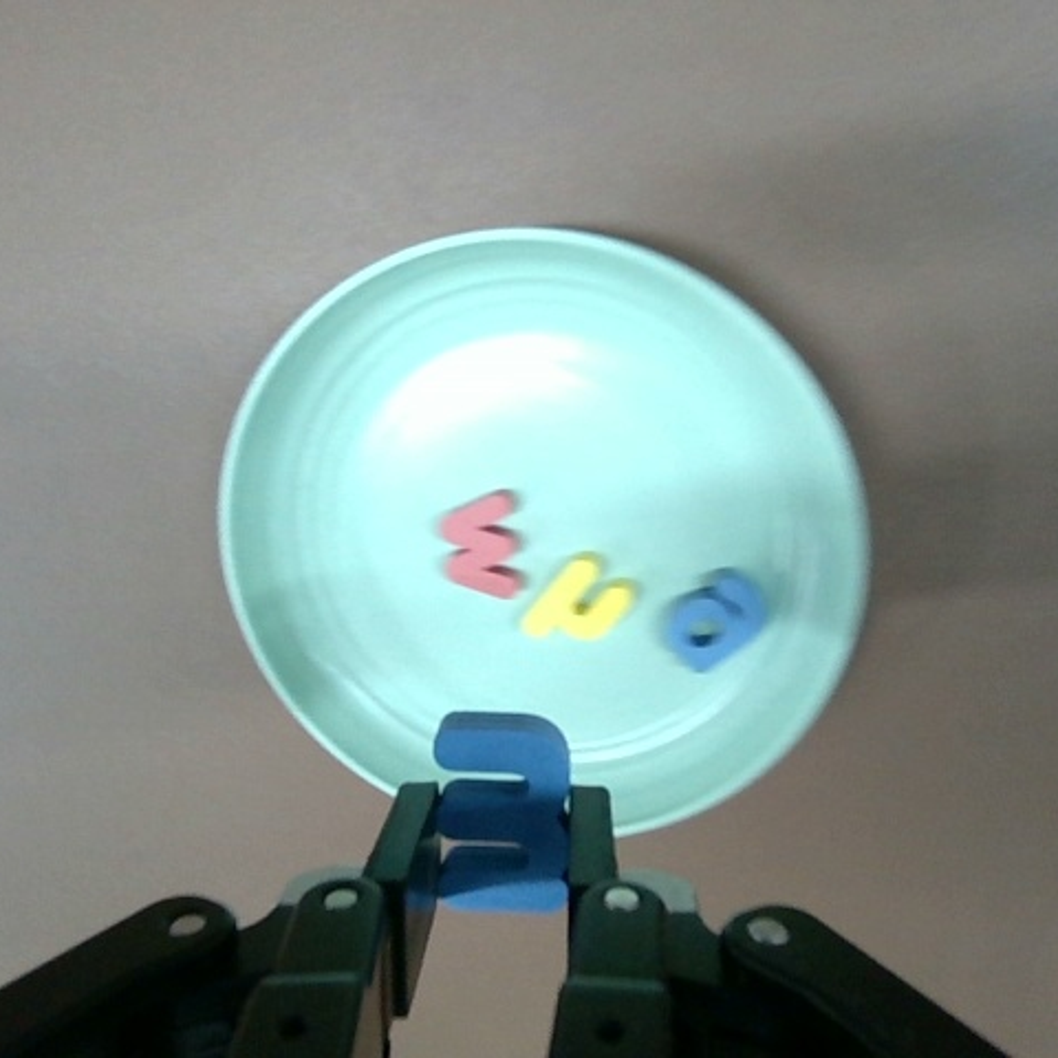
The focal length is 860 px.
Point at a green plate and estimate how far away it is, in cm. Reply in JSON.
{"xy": [576, 373], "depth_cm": 26.0}
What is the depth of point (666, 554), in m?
0.275
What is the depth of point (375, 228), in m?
0.263
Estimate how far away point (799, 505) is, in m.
0.256
